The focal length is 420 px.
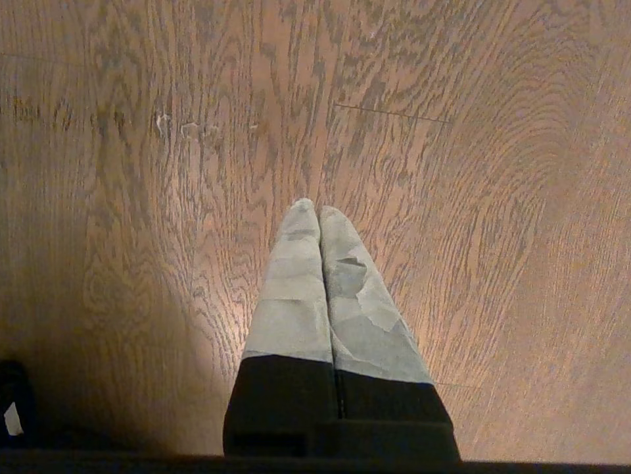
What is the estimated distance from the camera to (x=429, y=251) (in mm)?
541

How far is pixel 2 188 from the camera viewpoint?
1.506 feet

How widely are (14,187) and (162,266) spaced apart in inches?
7.60

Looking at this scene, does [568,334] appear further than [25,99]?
Yes

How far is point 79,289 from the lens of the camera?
50.8 centimetres

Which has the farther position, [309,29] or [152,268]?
[152,268]

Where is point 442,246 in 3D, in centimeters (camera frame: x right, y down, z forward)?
(15.6, 1.2, 54.1)

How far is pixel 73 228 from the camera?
48.3 cm

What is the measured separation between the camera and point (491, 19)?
0.458m

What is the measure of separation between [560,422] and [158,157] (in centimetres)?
68.0

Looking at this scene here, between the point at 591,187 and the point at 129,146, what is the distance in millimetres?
549

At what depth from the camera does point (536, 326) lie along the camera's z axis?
593 millimetres

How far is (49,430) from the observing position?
1.858 feet

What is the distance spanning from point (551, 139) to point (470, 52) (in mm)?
142

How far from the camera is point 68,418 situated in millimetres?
567

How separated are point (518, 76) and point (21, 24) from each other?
0.535 m

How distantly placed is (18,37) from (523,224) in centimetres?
61.3

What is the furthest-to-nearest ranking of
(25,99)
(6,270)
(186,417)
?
(186,417) → (6,270) → (25,99)

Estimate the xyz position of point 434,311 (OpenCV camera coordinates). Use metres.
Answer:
(0.155, 0.098, 0.571)

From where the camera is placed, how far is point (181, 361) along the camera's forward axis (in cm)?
55.6

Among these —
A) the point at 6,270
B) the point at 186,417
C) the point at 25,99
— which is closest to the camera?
the point at 25,99

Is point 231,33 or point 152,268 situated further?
point 152,268

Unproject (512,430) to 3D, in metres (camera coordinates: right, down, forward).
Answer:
(0.292, 0.288, 0.649)
